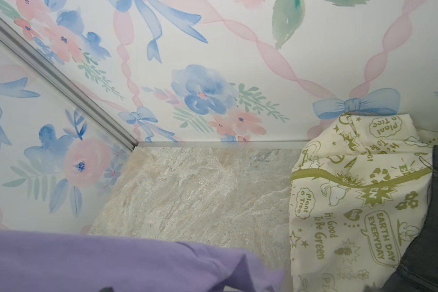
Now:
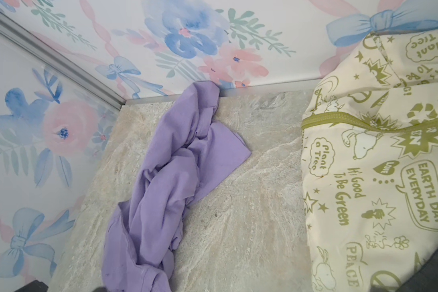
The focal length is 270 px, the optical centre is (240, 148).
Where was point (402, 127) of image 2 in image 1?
[365, 185]
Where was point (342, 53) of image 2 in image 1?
[324, 123]
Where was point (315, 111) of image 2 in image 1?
[301, 167]
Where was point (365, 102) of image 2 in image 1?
[339, 163]
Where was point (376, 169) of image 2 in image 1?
[346, 215]
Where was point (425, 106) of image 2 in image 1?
[382, 170]
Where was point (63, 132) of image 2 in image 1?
[81, 165]
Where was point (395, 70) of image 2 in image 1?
[362, 141]
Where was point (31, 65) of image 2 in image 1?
[65, 106]
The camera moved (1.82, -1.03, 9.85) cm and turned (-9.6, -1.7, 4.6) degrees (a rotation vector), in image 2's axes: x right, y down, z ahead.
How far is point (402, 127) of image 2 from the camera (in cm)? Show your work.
Match in image 1: (365, 185)
Lens distortion: small
Without the rotation = (365, 185) rotated by (9.6, 1.7, -4.6) degrees = (375, 129)
Shift in x = 375 - 402 = -27 px
Pixels from centre = 375 - 240 = 135 px
Depth = (focal length * move right - pixels from centre * move ahead) / shift = (270 * 1.82 - 135 * 9.85) / (-27) = (491.4 - 1329.75) / (-27) = -838.35 / (-27) = 31.1 cm
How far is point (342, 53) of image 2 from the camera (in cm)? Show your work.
Match in image 1: (324, 123)
Lens distortion: small, but non-square pixels can throw off triangulation
Depth by eye ≈ 41.8 cm
